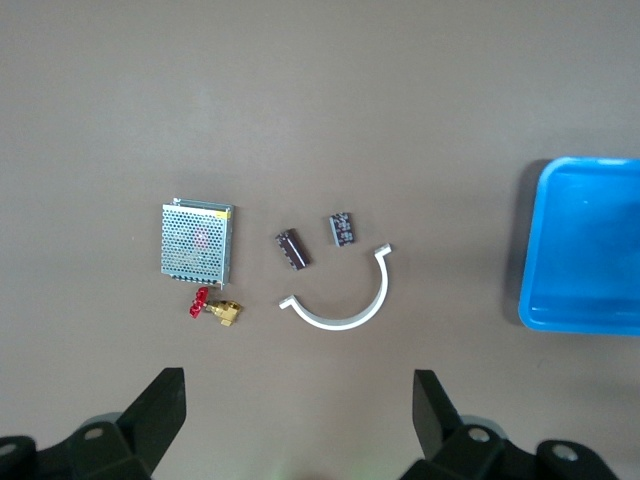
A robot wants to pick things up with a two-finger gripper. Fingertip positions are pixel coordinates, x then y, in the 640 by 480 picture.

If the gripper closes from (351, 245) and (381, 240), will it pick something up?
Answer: No

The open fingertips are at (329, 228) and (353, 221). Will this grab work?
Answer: Yes

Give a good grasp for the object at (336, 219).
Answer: [[327, 231], [356, 224]]

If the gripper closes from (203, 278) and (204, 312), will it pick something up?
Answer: No

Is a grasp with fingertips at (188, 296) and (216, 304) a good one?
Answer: Yes

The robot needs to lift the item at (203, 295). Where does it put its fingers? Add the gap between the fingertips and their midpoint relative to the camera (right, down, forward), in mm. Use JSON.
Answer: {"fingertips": [[192, 294], [214, 302]], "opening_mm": 38, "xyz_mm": [-198, 90, 640]}

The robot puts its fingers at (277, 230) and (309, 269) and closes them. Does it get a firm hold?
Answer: Yes

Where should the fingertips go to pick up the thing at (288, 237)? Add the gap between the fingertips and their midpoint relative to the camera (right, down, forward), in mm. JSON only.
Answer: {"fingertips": [[281, 256], [306, 241]], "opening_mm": 46, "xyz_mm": [-46, 8, 618]}

